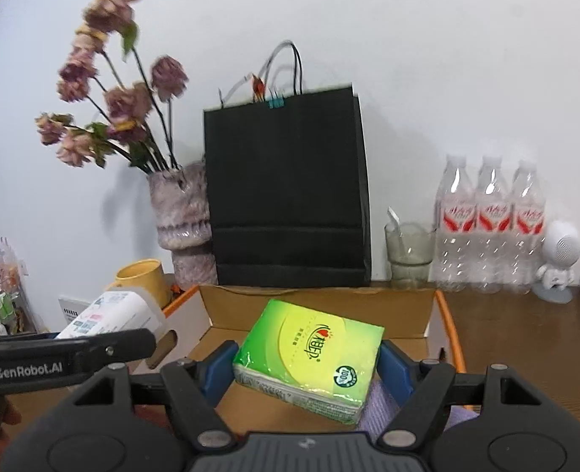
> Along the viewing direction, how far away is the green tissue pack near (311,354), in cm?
12.6cm
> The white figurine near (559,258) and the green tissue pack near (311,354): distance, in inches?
19.3in
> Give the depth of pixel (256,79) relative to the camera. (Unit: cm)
47.1cm
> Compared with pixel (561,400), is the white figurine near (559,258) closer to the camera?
no
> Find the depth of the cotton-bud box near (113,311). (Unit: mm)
177mm
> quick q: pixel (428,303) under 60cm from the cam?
yes
